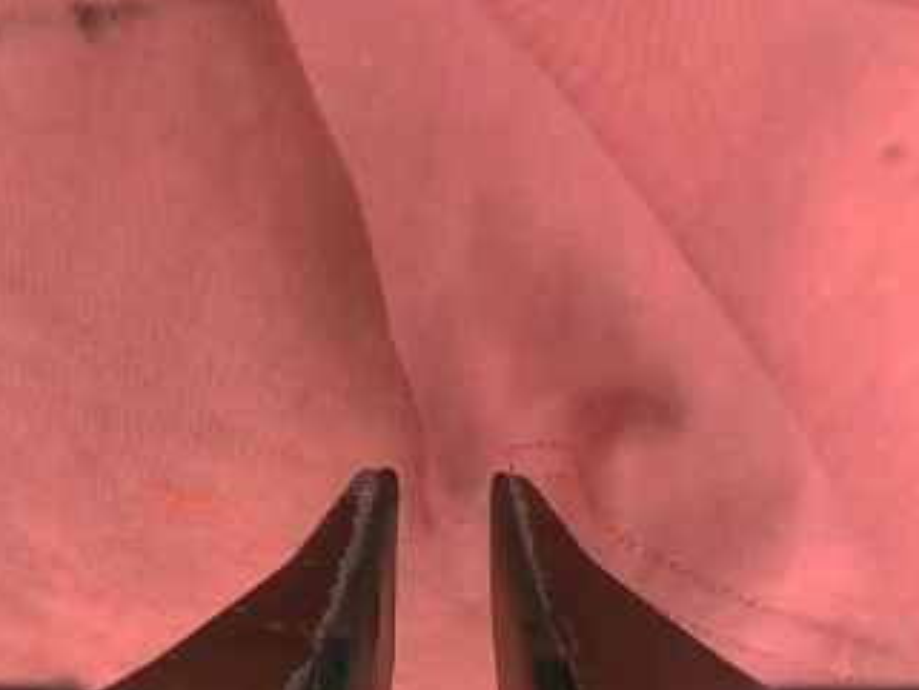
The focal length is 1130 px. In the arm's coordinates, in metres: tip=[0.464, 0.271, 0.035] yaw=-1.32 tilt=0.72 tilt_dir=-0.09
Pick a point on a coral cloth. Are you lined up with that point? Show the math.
Coral cloth: at (118, 98)
Spot straight below the gripper: (411, 466)
Error right in the image ~ -0.038 m
Error up in the image ~ 0.053 m
Image right, in the arm's axes = (cos(yaw), sin(yaw)) = (cos(-1.32), sin(-1.32)) = (0.248, -0.969)
Image up, in the arm's axes = (-sin(yaw), cos(yaw)) = (0.969, 0.248)
Move = error right * image right + error up * image up = -0.038 * (0.248, -0.969) + 0.053 * (0.969, 0.248) = (0.042, 0.050) m
Target = tip + move = (0.464, 0.271) + (0.042, 0.050) = (0.506, 0.321) m
Distance to move = sqrt(0.042**2 + 0.050**2) = 0.065 m
Lined up (within 0.02 m)? 0.065 >= 0.02, so no
